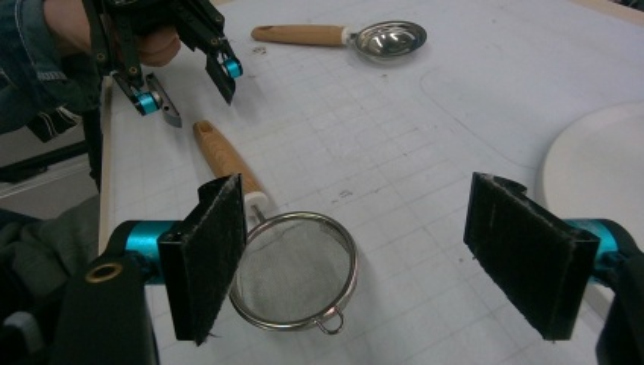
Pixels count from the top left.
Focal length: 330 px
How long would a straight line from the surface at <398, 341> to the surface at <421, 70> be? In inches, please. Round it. 10 in
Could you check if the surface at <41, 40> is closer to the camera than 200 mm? No
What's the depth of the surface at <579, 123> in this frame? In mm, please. 226 mm
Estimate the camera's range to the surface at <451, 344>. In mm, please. 159 mm
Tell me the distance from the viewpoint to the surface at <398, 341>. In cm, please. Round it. 16 cm
